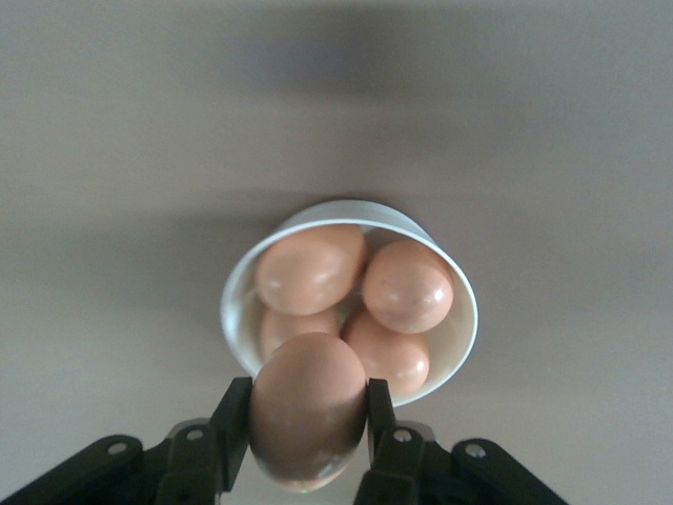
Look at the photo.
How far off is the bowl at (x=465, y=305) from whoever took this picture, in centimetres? 18.9 cm
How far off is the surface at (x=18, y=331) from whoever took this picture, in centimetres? 26.7 cm
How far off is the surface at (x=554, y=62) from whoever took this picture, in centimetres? 16.6 cm
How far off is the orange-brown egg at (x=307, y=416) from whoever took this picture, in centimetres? 12.8 cm
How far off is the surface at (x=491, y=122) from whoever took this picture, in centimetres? 18.0 cm
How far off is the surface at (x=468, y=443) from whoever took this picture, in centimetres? 10.9 cm
